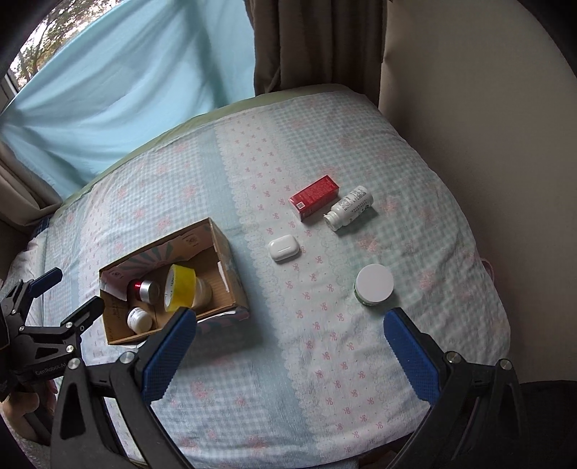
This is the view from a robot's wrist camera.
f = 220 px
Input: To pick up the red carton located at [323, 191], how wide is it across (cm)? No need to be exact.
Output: The red carton located at [323, 191]: about 5 cm.
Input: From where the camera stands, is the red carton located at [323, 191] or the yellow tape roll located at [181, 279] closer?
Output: The yellow tape roll is closer to the camera.
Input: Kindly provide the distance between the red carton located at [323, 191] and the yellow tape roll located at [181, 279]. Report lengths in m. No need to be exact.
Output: Around 0.33 m, point to point.
